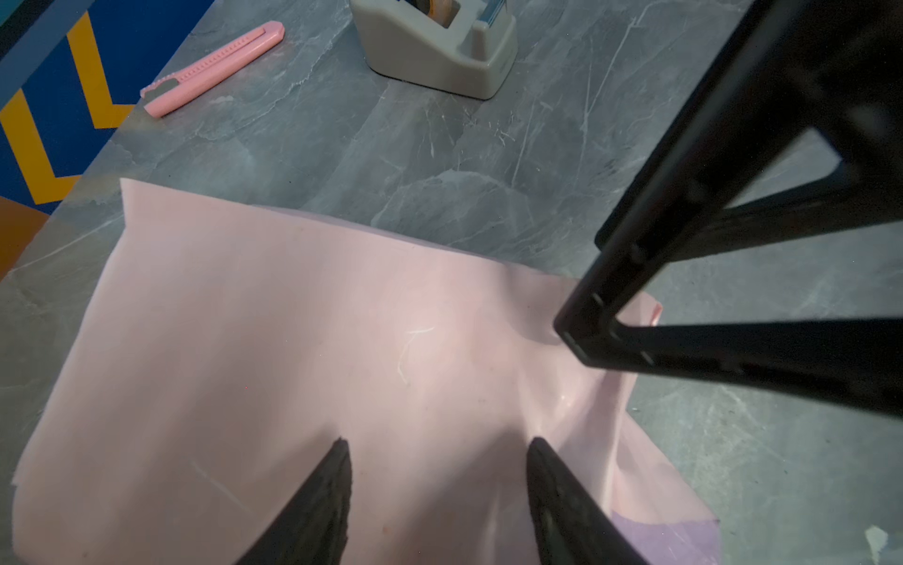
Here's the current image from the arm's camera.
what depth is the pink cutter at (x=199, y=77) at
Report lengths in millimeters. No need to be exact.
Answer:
287
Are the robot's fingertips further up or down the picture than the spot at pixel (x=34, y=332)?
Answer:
down
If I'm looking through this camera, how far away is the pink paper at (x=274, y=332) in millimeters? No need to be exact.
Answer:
116
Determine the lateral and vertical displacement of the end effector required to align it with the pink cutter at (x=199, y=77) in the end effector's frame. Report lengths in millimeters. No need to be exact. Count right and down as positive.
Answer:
-214, -110
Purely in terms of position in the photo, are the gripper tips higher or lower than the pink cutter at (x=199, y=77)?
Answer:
lower
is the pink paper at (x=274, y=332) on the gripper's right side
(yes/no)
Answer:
no
